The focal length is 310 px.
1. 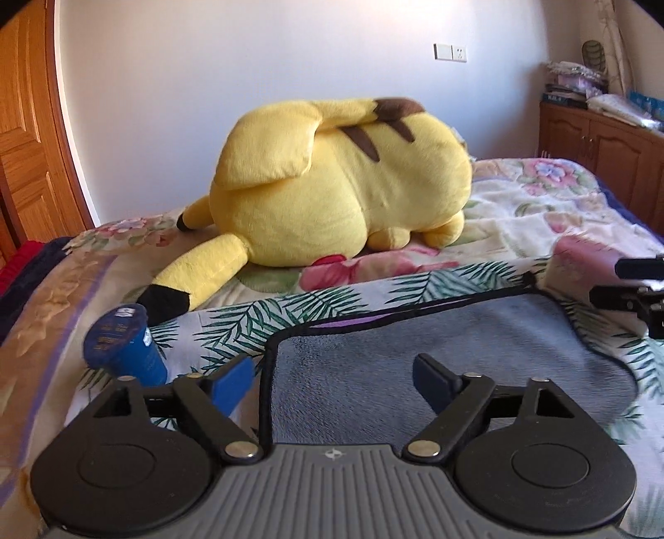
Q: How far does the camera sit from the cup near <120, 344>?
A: around 194 millimeters
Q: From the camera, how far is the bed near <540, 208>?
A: around 516 millimeters
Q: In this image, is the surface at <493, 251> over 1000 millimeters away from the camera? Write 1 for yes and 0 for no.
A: 0
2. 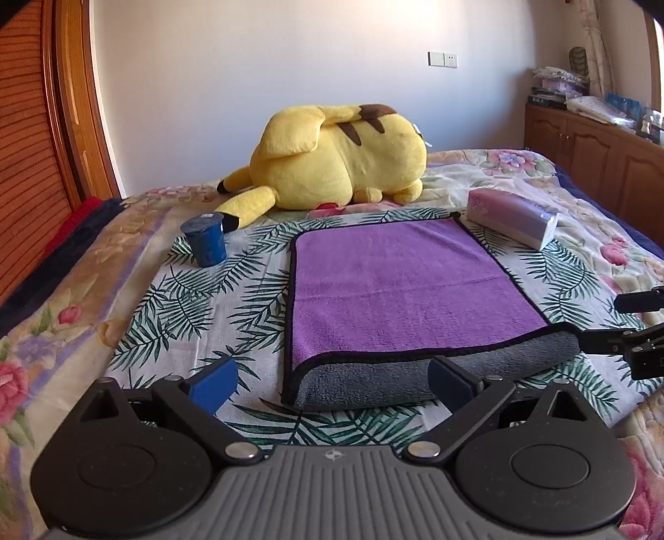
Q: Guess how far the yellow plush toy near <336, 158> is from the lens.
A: around 585 millimeters
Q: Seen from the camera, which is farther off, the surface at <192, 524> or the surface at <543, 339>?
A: the surface at <543, 339>
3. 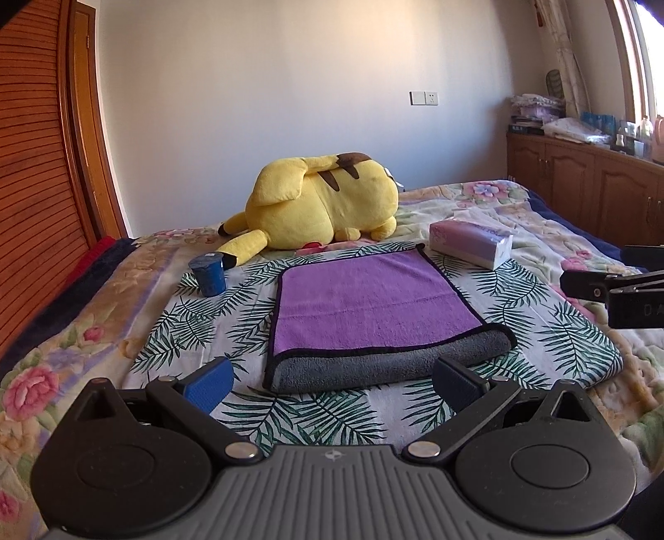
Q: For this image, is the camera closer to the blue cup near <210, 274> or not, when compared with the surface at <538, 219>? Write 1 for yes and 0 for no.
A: 1
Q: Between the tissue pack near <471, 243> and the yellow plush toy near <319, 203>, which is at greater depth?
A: the yellow plush toy
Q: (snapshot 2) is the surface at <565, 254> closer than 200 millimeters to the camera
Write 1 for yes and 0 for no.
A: 0
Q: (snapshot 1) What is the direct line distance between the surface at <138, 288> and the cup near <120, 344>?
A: around 239 millimeters
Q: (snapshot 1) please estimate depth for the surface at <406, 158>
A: around 377 millimeters
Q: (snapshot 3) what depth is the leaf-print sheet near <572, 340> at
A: around 322 millimeters
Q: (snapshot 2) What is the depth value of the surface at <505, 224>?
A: around 450 millimeters
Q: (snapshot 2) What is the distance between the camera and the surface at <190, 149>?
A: around 1422 millimeters
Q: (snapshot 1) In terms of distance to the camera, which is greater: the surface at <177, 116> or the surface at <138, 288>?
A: the surface at <177, 116>
